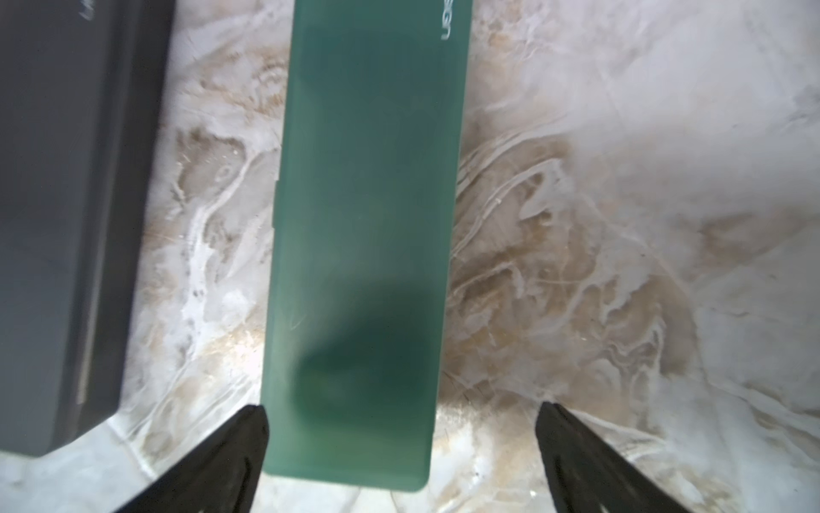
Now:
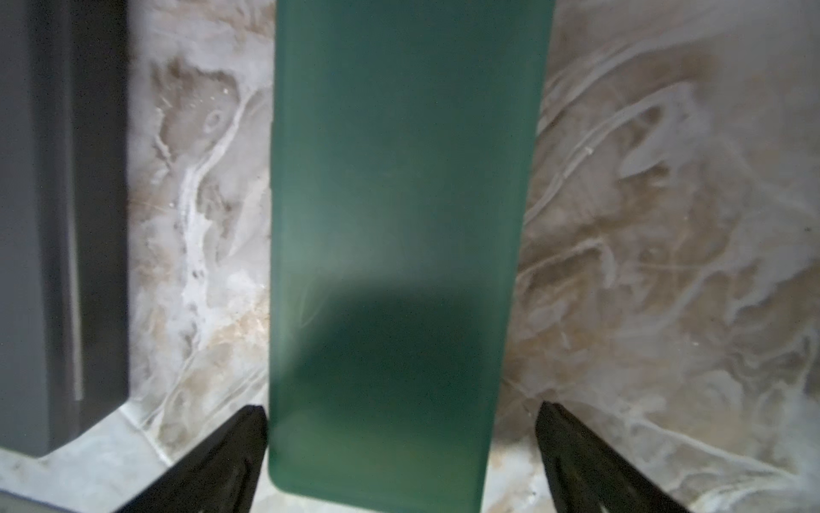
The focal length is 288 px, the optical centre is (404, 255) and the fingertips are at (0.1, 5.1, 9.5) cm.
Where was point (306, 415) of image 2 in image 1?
[296, 404]
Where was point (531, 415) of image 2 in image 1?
[471, 403]
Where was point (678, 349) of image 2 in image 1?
[572, 343]
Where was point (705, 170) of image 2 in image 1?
[574, 215]
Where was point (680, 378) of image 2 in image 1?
[576, 366]
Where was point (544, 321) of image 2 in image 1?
[476, 325]
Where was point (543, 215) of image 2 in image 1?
[470, 245]
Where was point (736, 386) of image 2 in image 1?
[615, 370]
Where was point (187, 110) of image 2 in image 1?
[202, 164]
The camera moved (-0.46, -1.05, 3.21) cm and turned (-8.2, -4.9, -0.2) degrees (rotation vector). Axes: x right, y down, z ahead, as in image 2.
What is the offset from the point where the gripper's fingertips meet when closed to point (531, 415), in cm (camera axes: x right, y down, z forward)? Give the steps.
Match in image 1: (471, 403)
Lens distortion: small
Without the rotation = (471, 403) rotated by (8.2, 4.9, 0.2) degrees = (492, 357)
Shift in y = 357 - 415 = -58 px
Pixels from centre = 357 - 255 = 102 px
Depth = (focal length · move down - pixels from centre · move ahead) / shift = (288 · (-1.05) - 102 · 3.21) / (-58) = (-302.4 - 327.42) / (-58) = -629.82 / (-58) = 10.9 cm
Right of the camera ≈ 4.8 cm
Down from the camera ≈ 5.7 cm
From the fingertips = (right, down, depth) - fingertips = (4.8, 5.7, 10.9) - (0.1, 5.1, 9.5) = (4.7, 0.6, 1.4) cm
Is that point where the fingertips would close? maybe
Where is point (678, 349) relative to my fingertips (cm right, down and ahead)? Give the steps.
Match in image 1: (572, 343)
Lens distortion: small
Without the rotation = (572, 343) rotated by (8.2, 4.9, 0.2) degrees = (600, 304)
Shift in x = 600 - 678 = -78 px
Pixels from centre = 600 - 404 = 196 px
Depth = (focal length · move right - pixels from centre · move ahead) / shift = (288 · (-0.46) - 196 · 3.21) / (-78) = (-132.48 - 629.16) / (-78) = -761.64 / (-78) = 9.8 cm
Right of the camera ≈ 9.4 cm
Down from the camera ≈ 3.0 cm
From the fingertips = (right, down, depth) - fingertips = (9.4, 3.0, 9.8) - (0.1, 5.1, 9.5) = (9.3, -2.1, 0.3) cm
Is that point where the fingertips would close? no
